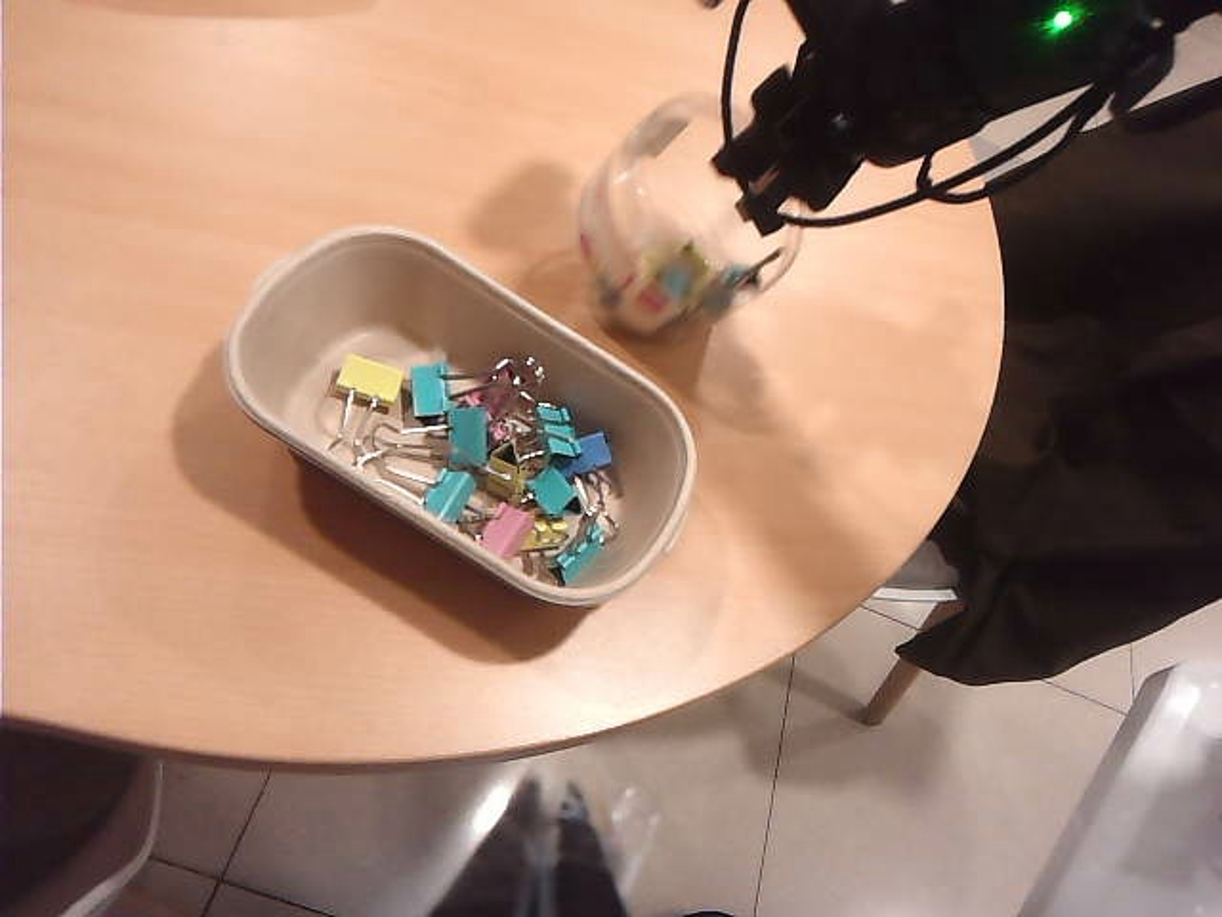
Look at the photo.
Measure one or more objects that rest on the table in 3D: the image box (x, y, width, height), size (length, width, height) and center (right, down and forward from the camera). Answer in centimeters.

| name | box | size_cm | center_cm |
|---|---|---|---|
| beige plastic container | [225, 227, 470, 379] | [18.7, 11.3, 5.2] | [-6.1, -1.1, 36.8] |

